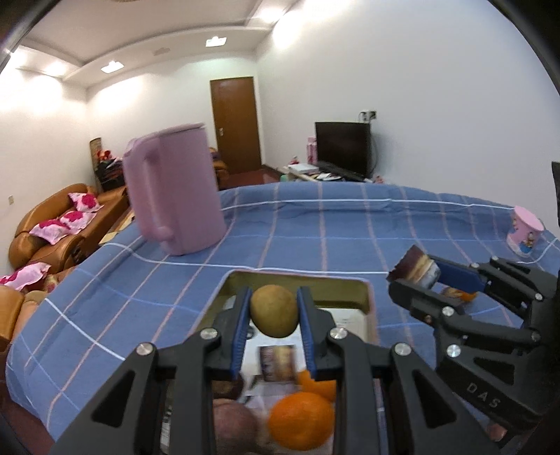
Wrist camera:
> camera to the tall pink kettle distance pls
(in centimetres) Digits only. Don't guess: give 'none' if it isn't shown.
30.1
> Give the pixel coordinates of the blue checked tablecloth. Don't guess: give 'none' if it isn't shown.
(315, 228)
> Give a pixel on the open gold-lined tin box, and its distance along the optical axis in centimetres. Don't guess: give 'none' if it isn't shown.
(368, 291), 18.5 centimetres
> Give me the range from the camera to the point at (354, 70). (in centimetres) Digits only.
132.3
